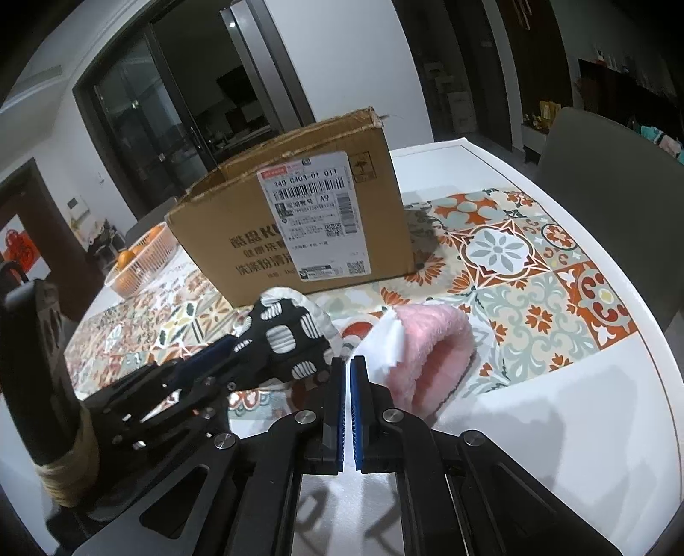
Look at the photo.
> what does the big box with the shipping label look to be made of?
It looks like brown corrugated cardboard.
> depth from camera for the patterned tile cloth at [534, 299]
I need it in millimeters. Return JSON.
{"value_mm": 194}
> Between pixel [154, 392] and the box at [299, 223], what's closest to the camera? Return JSON.
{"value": "pixel [154, 392]"}
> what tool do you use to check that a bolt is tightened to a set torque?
A torque wrench.
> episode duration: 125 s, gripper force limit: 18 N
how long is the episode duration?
The episode duration is 125 s.
> Which is closer to where the photo was taken from, pixel [278, 124] or pixel [258, 190]? Return JSON.
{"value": "pixel [258, 190]"}
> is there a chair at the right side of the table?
Yes, a dark grey one.
> What's the distance to pixel [161, 175] from the camera position? I need it in millimeters. Return JSON.
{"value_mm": 1426}
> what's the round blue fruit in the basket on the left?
It's orange, not blue.
